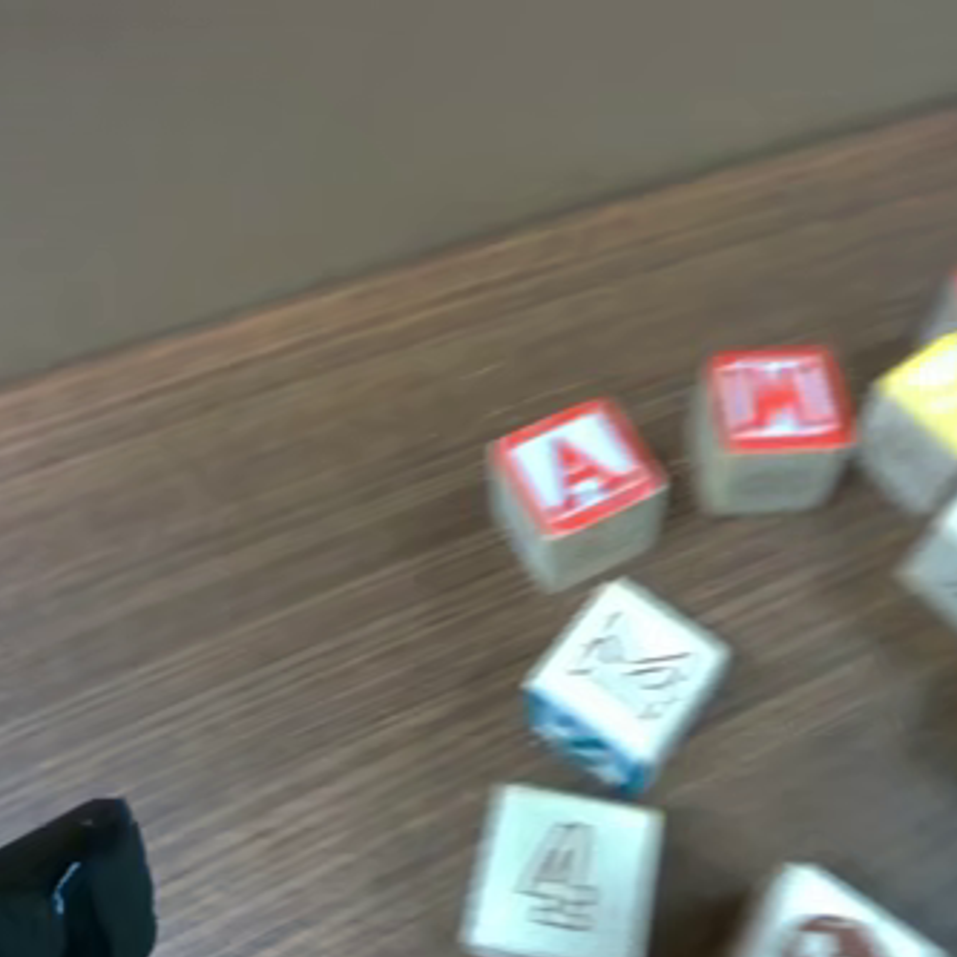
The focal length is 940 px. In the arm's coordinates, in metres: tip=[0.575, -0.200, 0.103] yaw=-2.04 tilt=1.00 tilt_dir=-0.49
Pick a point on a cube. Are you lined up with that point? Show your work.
Cube: at (570, 860)
Spot straight below the gripper: (577, 950)
Offset right in the picture ≈ -0.001 m
Offset up in the picture ≈ 0.016 m
Picture right, in the arm's axes = (cos(yaw), sin(yaw)) = (cos(-2.04), sin(-2.04)) = (-0.452, -0.892)
Picture up, in the arm's axes = (-sin(yaw), cos(yaw)) = (0.892, -0.452)
Move = offset right × picture right + offset up × picture up = -0.001 × (-0.452, -0.892) + 0.016 × (0.892, -0.452) = (0.015, -0.006) m
New position = tip + move = (0.575, -0.200) + (0.015, -0.006) = (0.590, -0.206) m
Length of the move = √(0.015² + (-0.006)²) = 0.016 m
Lined up (within 0.02 m)? 0.016 < 0.02, so yes
